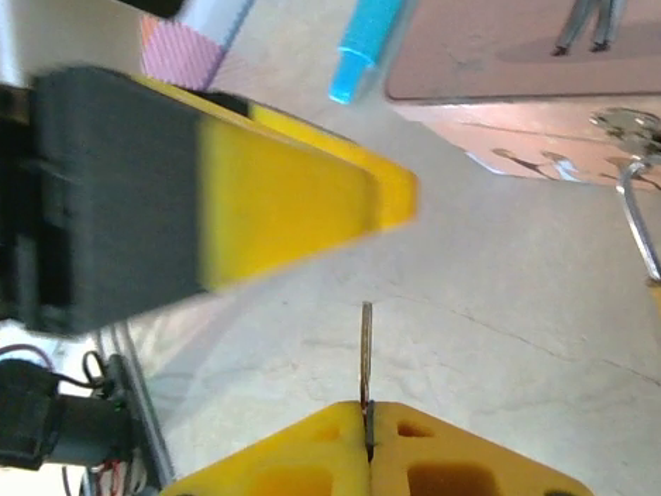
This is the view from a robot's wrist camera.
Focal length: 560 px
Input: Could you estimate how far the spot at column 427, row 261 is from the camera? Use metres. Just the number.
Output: 0.325
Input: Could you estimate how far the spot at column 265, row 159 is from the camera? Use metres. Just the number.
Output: 0.110
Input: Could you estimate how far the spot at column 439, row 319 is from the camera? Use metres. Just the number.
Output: 0.305
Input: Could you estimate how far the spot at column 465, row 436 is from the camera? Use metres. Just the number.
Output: 0.078
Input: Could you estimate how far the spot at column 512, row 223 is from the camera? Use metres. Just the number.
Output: 0.287
